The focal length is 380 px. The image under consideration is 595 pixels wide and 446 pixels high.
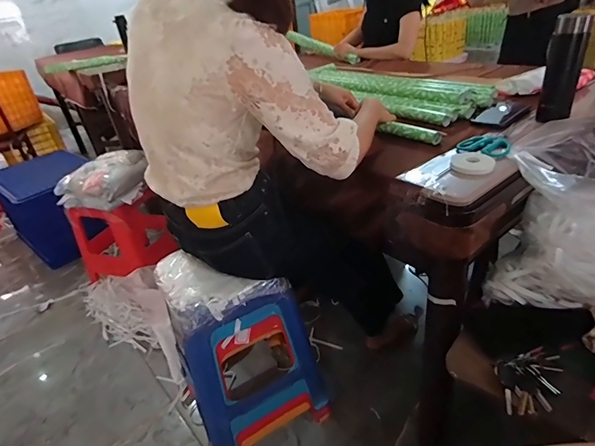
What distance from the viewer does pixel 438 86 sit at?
100.4 cm

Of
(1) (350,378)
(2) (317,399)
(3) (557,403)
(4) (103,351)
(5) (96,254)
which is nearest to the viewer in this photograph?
(3) (557,403)

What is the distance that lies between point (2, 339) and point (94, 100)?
4.327ft

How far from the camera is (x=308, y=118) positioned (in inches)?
25.17

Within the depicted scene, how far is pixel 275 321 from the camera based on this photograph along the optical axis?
90.5 centimetres

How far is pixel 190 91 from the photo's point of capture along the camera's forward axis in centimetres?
62.5

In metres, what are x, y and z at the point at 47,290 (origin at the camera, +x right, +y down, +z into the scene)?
(-1.148, 0.311, 1.751)

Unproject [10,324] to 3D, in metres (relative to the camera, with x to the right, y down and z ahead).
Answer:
(-1.173, 0.414, 1.560)

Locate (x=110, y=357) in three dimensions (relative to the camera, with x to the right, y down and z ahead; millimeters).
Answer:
(-686, 492, 1398)

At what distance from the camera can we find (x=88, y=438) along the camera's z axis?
1.151 m

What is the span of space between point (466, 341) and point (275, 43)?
23.73 inches

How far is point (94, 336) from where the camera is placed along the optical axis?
57.54 inches

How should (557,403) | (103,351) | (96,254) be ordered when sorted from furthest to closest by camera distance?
(96,254)
(103,351)
(557,403)

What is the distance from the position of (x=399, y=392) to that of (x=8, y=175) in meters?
2.147

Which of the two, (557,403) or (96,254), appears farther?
(96,254)

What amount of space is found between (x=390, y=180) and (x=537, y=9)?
6.548ft

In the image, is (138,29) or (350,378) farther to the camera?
(350,378)

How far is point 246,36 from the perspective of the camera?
58.9cm

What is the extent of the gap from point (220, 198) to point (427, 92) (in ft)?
2.005

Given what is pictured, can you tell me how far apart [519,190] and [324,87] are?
499mm

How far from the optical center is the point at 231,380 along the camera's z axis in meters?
1.269

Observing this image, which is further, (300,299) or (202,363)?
(300,299)

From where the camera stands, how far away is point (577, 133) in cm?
68.8
